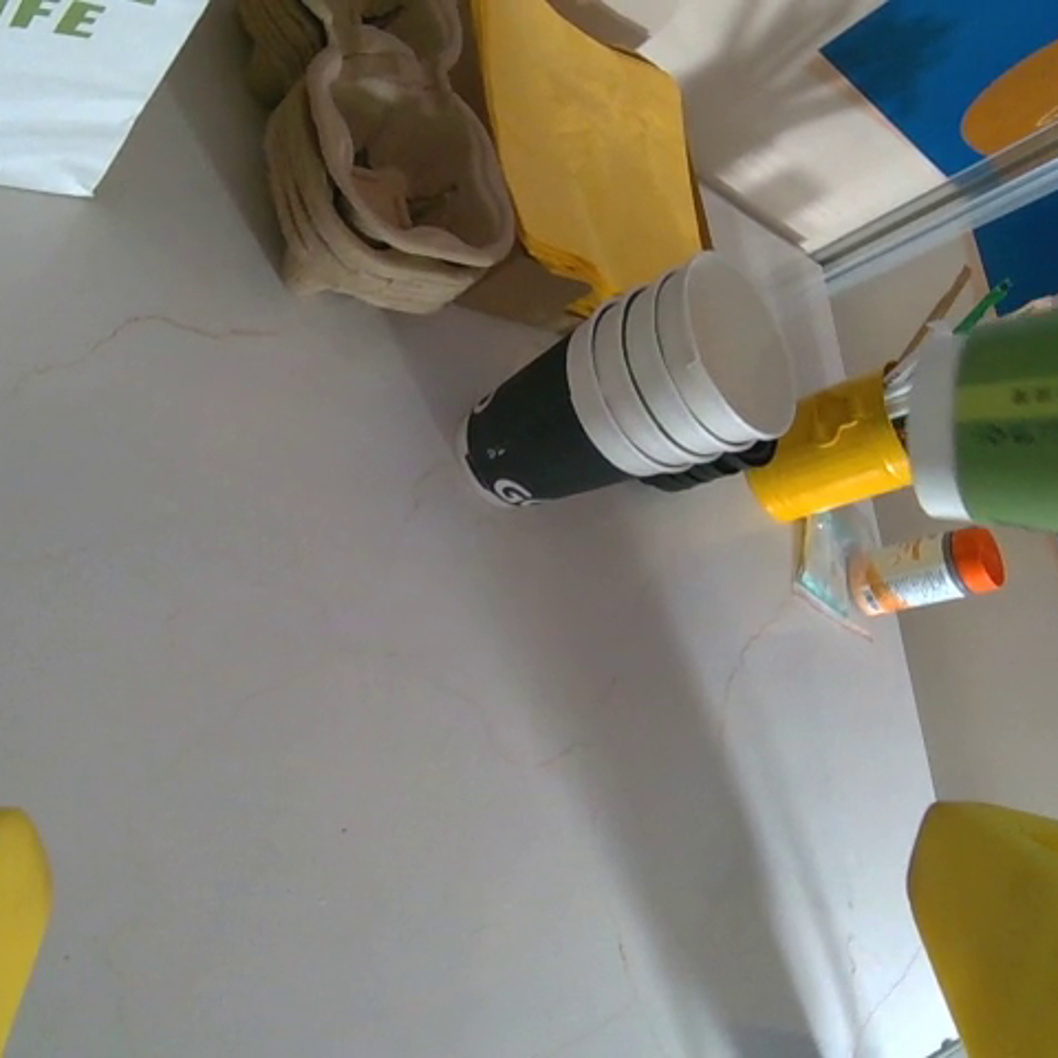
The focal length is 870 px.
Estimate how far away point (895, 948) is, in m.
0.635
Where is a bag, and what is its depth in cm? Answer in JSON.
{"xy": [23, 93], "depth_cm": 29.2}
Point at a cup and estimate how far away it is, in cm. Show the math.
Location: (717, 331)
Edge pixels: (688, 263), (760, 439)
Size in pixels = sqrt((760 - 688)**2 + (439 - 263)**2) = 190 px
Actual size ~ 8.0 cm
Depth = focal length * actual size / size in pixels = 870 * 8.0 / 190 = 36.6 cm
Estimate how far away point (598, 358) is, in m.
0.385
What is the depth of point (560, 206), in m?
0.494
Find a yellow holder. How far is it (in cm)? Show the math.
Location: (840, 457)
Edge pixels: (749, 474), (894, 428)
Size in pixels = sqrt((894 - 749)**2 + (474 - 428)**2) = 152 px
Actual size ~ 10.9 cm
Depth = focal length * actual size / size in pixels = 870 * 10.9 / 152 = 62.4 cm
